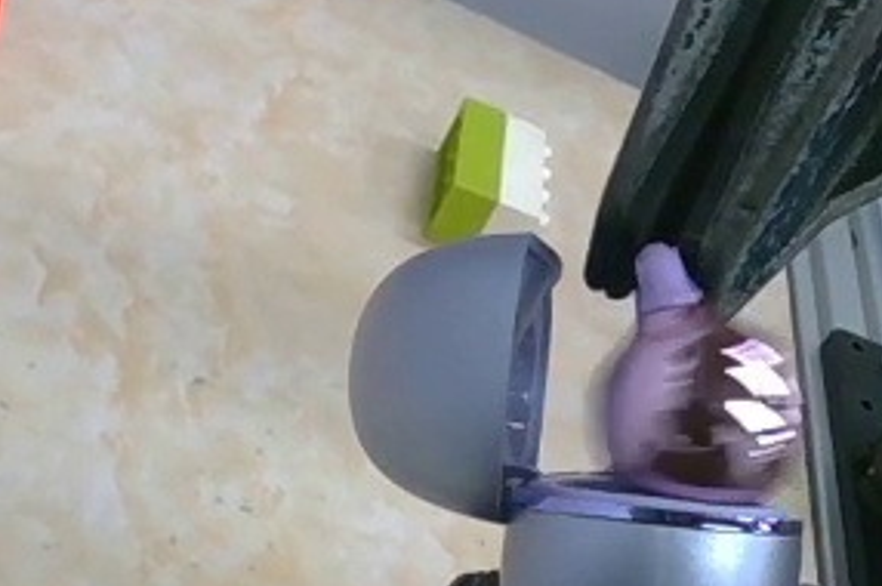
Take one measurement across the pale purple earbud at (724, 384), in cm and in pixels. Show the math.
Physical size ≈ 1.7 cm
Opposite edges: (618, 358), (798, 403)
Size in the image = √((798 − 618)² + (403 − 358)²) = 186 px
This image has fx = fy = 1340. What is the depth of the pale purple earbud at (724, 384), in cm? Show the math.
Depth = focal length × physical size / size in the image = 1340 × 1.7 / 186 = 12.2 cm
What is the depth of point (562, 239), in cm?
59.4
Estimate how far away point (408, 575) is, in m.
0.436
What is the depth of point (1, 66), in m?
0.494
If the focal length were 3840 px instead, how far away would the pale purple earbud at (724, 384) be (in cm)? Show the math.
Depth = focal length × physical size / size in the image = 3840 × 1.7 / 186 = 35.1 cm
